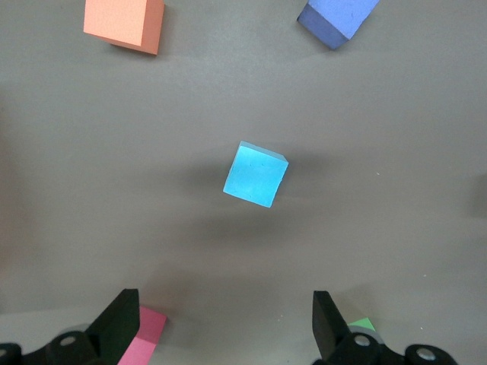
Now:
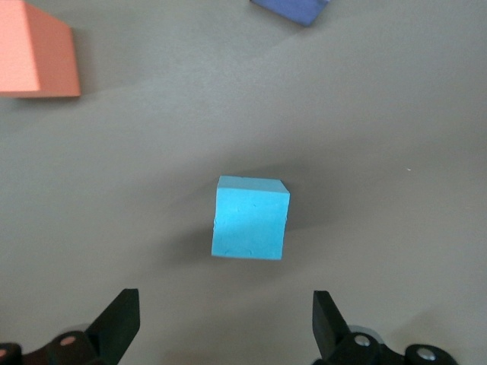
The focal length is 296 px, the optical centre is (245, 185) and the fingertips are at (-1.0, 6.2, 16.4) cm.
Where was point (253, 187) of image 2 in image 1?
[265, 152]
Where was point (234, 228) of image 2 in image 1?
[244, 177]
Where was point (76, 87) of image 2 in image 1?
[156, 48]
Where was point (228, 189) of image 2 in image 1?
[247, 148]
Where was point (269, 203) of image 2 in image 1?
[273, 165]
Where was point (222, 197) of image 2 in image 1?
[241, 152]
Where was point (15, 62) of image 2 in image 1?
[132, 23]
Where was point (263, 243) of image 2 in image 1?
[261, 193]
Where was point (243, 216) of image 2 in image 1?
[252, 170]
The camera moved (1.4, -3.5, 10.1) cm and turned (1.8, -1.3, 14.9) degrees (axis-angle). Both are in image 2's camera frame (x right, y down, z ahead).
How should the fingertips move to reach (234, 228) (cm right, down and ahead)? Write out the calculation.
In image 1: (244, 177)
Lens distortion: small
With the camera's turn undone = (244, 177) rotated by (-1.8, 1.3, -14.9) degrees = (250, 186)
Parallax in y = 186 - 228 = -42 px
Pixels from centre = 186 - 185 = 1 px
Depth = (focal length × move down - pixels from centre × move ahead) / parallax = (296 × (-3.5) - 1 × 10.1) / (-42) = (-1036 - 10.1) / (-42) = -1046.1 / (-42) = 24.9 cm
Right of the camera = (x - centre x) × depth / focal length = (234 - 245) × 24.9 / 296 = -0.9 cm
Down from the camera = (y - centre y) × depth / focal length = (228 - 185) × 24.9 / 296 = 3.6 cm
Offset = (right, down, depth) - fingertips = (-0.9, 3.6, 24.9) - (-1.0, 6.2, 16.4) = (0.1, -2.6, 8.5) cm
Between the fingers? no
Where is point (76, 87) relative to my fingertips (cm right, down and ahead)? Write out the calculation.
In image 1: (156, 48)
Lens distortion: small
With the camera's turn undone = (156, 48) rotated by (-1.8, 1.3, -14.9) degrees = (134, 86)
Parallax in x = 134 - 76 = 58 px
Pixels from centre = 134 - 245 = -111 px
Depth = (focal length × move right - pixels from centre × move ahead) / parallax = (296 × 1.4 - (-111) × 10.1) / 58 = (414.4 - (-1121.1)) / 58 = 1535.5 / 58 = 26.5 cm
Right of the camera ≈ -15.4 cm
Down from the camera ≈ -8.9 cm
Offset = (right, down, depth) - fingertips = (-15.4, -8.9, 26.5) - (-1.0, 6.2, 16.4) = (-14.4, -15.1, 10.1) cm
Between the fingers? no
